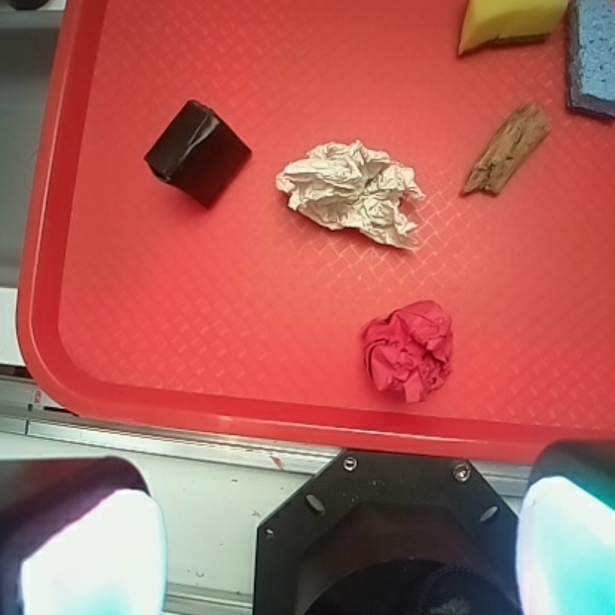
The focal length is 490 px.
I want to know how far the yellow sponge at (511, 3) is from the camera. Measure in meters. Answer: ~0.268 meters.
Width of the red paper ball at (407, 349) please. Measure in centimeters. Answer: ~4.8 centimeters.
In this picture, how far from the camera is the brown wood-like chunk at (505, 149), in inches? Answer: ~10.8 inches.
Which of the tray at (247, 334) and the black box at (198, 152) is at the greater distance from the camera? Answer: The tray.
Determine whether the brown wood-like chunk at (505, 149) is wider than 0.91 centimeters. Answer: Yes.
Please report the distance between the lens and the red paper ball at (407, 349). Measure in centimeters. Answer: ~26.3 centimeters.
